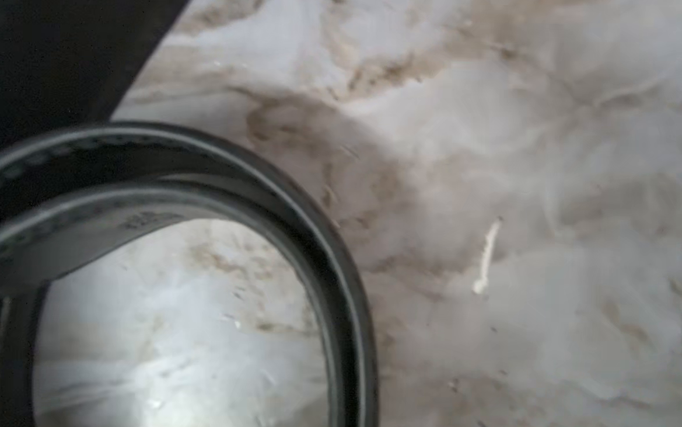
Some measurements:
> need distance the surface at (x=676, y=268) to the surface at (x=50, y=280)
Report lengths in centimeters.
16.2 centimeters
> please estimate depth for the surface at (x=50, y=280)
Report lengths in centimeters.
9.8 centimeters
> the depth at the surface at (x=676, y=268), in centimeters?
10.3 centimeters
